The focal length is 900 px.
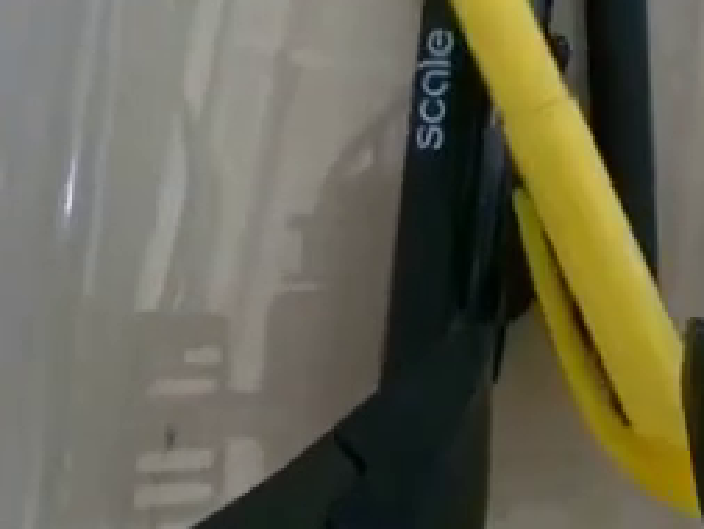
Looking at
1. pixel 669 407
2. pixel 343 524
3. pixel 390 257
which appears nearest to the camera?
pixel 343 524

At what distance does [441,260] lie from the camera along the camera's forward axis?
0.128 metres

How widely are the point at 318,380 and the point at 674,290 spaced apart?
57 mm

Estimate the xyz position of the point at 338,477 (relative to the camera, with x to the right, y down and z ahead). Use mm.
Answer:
(-1, 16, 69)

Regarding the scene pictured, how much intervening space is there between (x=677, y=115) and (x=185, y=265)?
8.0 centimetres

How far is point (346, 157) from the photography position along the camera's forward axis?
0.138 metres

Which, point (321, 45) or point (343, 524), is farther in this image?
point (321, 45)

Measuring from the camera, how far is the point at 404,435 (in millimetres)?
76

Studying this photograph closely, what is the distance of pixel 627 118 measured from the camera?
0.428 feet

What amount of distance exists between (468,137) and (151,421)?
0.204ft

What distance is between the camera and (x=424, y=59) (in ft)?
0.428

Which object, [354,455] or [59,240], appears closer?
[354,455]

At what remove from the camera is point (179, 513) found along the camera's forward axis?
0.139 meters

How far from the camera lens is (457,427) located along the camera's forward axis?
0.259ft

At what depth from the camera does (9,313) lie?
13.9 centimetres

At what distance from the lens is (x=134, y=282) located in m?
0.139

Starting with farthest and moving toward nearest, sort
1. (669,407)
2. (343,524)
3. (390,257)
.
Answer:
(390,257) > (669,407) > (343,524)

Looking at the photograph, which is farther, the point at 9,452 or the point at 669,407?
the point at 9,452

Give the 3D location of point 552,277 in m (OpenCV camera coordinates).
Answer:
(0.028, 0.002, 0.124)

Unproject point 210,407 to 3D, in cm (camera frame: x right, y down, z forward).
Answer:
(-2.0, 2.1, 13.9)

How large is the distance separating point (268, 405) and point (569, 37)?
7.2 centimetres
